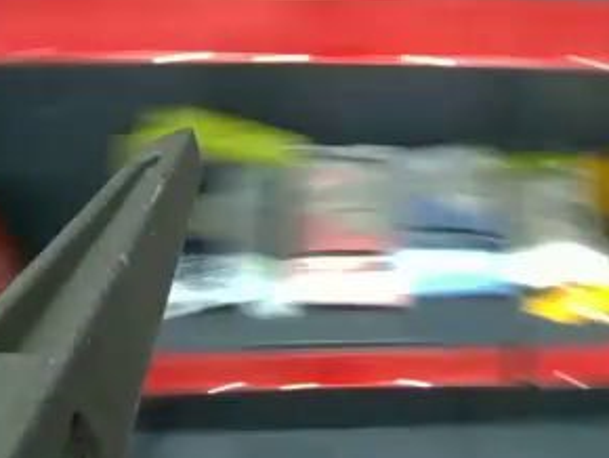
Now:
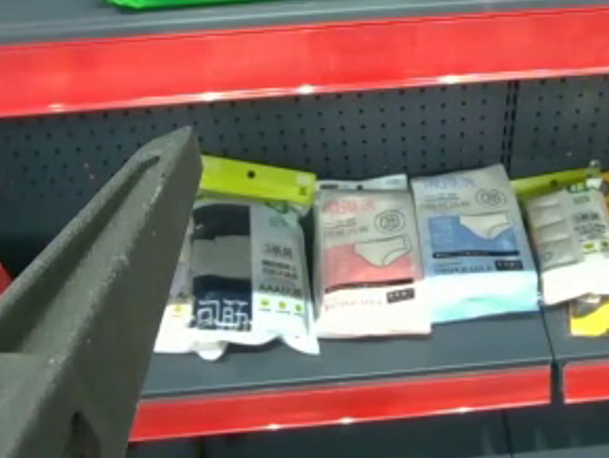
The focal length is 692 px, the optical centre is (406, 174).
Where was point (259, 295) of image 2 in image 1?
[224, 257]
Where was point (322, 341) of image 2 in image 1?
[285, 305]
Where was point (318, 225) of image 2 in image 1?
[294, 191]
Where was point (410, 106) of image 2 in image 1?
[408, 80]
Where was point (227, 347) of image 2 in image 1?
[190, 308]
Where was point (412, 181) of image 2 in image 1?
[399, 153]
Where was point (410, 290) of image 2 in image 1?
[381, 262]
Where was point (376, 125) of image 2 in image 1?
[363, 93]
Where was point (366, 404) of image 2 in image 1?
[324, 371]
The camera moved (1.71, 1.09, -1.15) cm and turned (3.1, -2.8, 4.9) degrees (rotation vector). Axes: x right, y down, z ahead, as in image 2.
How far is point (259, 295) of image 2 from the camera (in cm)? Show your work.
Same point in image 1: (224, 257)
Lens distortion: small
Without the rotation = (224, 257) rotated by (-3.1, 2.8, -4.9) degrees = (268, 308)
Shift in y = 308 - 295 = 13 px
Pixels from centre = 308 - 174 = 134 px
Depth = (focal length × move down - pixels from centre × move ahead) / shift = (692 × 1.09 - 134 × (-1.15)) / 13 = (754.28 - (-154.1)) / 13 = 908.38 / 13 = 69.9 cm
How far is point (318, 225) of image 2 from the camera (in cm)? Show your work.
Same point in image 1: (294, 191)
Lens distortion: small
Without the rotation = (294, 191) rotated by (-3.1, 2.8, -4.9) degrees = (332, 236)
Shift in x = 332 - 318 = 14 px
Pixels from centre = 332 - 406 = -74 px
Depth = (focal length × move right - pixels from centre × move ahead) / shift = (692 × 1.71 - (-74) × (-1.15)) / 14 = (1183.32 - 85.1) / 14 = 1098.22 / 14 = 78.4 cm
